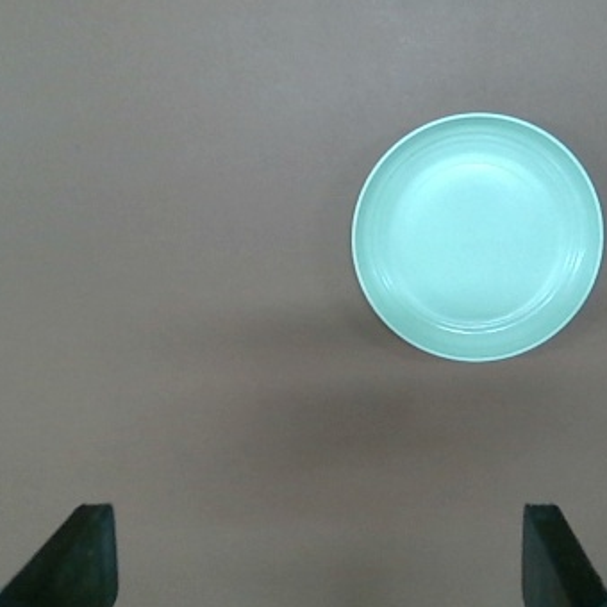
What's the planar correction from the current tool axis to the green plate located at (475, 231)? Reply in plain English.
Shift 0.100 m to the right and 0.049 m up.
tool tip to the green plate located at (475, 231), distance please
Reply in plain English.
roughly 0.418 m
